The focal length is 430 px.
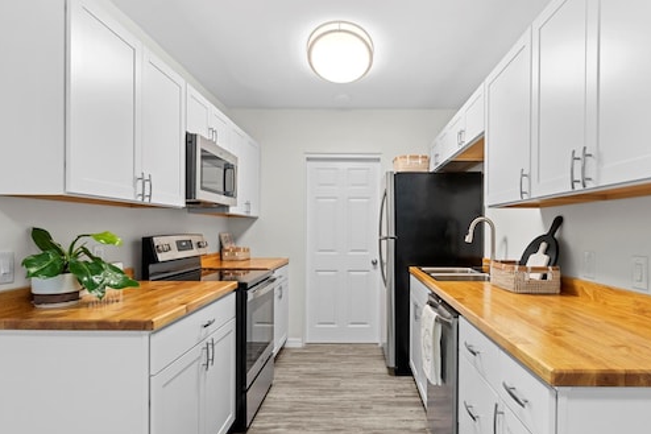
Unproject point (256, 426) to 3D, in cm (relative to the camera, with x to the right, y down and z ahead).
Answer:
(-43, 131, 266)

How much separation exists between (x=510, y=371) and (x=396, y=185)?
258 cm

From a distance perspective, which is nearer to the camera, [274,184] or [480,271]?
[480,271]

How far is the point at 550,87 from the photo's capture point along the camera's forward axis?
1692mm

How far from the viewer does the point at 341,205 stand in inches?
189

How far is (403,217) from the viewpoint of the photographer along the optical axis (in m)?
3.64

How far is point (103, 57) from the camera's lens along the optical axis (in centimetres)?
187

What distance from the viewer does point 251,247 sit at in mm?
4749

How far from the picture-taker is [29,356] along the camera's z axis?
1563mm

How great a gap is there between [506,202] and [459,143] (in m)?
1.09

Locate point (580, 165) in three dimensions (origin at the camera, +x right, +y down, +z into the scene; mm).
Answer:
(888, -178, 1451)

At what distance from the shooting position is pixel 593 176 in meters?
1.38

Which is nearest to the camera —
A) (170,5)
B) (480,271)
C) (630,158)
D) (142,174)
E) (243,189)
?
(630,158)

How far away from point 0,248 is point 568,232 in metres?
2.59

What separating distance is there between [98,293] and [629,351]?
1.83 meters

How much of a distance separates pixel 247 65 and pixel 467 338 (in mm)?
2776

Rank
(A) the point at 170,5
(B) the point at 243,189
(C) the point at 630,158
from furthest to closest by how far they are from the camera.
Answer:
(B) the point at 243,189 > (A) the point at 170,5 > (C) the point at 630,158

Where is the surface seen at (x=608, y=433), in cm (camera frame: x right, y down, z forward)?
(65, 49, 92)

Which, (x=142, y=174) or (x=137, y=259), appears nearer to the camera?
(x=142, y=174)

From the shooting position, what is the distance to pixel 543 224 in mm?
2554

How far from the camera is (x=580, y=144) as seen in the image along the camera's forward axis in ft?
4.77

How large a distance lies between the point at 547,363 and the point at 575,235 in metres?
1.43

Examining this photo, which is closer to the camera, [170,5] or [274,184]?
[170,5]
